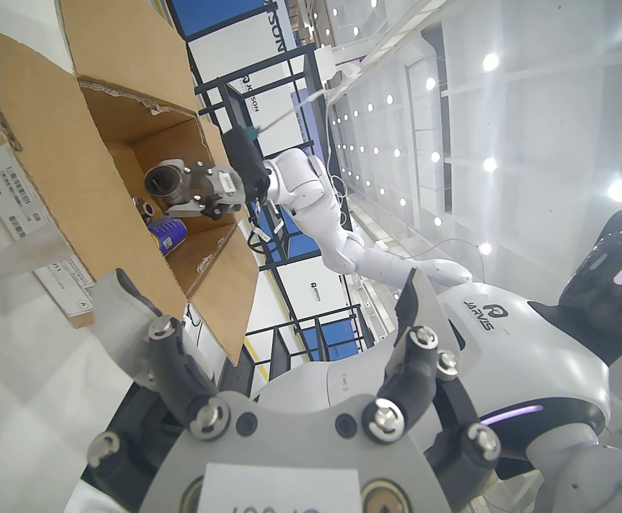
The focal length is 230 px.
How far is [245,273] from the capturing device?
1.524 feet

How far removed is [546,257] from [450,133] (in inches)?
116.23

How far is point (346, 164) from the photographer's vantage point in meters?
7.119

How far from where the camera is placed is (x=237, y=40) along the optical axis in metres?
2.369

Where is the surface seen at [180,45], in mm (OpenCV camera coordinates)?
(-200, -368, 371)

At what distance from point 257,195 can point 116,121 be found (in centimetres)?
22.4

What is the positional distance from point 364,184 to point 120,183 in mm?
7540

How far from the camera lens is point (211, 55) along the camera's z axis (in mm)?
2433

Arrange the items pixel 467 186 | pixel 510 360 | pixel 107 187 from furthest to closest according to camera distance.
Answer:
pixel 467 186 → pixel 510 360 → pixel 107 187

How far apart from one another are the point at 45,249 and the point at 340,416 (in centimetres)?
27.4

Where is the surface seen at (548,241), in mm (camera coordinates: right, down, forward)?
(4389, -334, 3765)

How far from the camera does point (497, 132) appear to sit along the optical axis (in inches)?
154.15

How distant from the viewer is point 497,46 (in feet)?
11.051

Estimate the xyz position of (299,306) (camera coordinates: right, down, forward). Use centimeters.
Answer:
(3.4, 73.9, 378.5)

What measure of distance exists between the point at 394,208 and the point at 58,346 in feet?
23.577

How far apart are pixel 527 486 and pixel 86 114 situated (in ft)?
16.609

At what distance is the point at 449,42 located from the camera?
3.977 meters

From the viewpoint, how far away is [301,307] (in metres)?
3.794

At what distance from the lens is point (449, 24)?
3.838m

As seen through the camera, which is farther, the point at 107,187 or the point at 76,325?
the point at 76,325

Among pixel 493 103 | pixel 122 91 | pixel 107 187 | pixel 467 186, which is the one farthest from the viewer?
pixel 467 186

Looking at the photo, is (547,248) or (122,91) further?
(547,248)

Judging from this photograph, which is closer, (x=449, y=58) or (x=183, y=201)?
(x=183, y=201)
